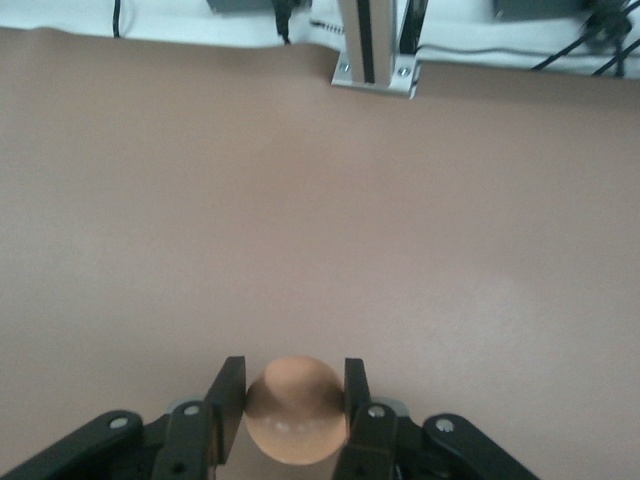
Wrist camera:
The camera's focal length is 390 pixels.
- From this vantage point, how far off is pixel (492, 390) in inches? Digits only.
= 11
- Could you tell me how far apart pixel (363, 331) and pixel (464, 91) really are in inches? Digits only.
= 10
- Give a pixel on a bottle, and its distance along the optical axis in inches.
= bottle not found
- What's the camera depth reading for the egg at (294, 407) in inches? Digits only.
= 6
